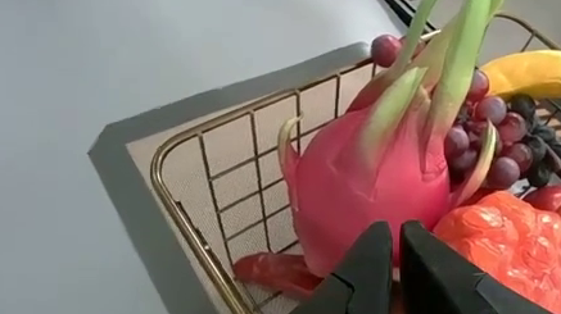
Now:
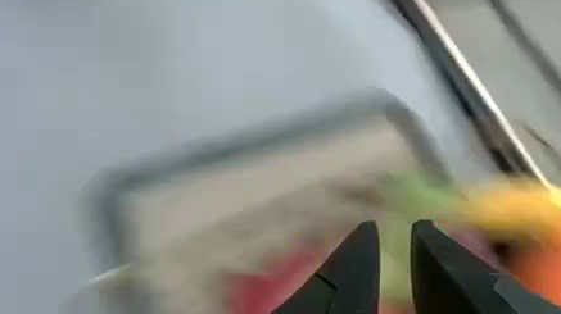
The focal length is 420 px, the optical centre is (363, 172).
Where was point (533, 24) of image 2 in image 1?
hidden
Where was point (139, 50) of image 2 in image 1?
[147, 28]
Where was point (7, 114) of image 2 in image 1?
[20, 84]
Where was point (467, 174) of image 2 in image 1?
hidden
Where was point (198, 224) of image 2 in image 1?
hidden
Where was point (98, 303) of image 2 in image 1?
[143, 244]
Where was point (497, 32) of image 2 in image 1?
hidden
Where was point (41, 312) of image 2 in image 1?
[84, 257]
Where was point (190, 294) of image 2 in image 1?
[237, 228]
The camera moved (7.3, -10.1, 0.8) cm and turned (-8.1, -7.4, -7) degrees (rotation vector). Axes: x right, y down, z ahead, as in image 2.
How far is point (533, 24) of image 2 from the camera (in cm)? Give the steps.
Match in image 1: hidden, so can't triangulate
Estimated depth ≈ 172.3 cm
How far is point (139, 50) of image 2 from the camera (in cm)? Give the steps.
Match in image 1: (147, 28)
Lens distortion: small
With the camera's turn undone = (147, 28) rotated by (8.1, 7.4, 7) degrees = (223, -55)
Disparity in y = -55 − 50 = -105 px
Pixels from centre = -55 − 172 = -227 px
Depth = (focal length × move down − pixels from centre × move ahead) ÷ disparity = (420 × (-10.1) − (-227) × 0.8) ÷ (-105) = (-4242 − (-181.6)) ÷ (-105) = -4060.4 ÷ (-105) = 38.7 cm
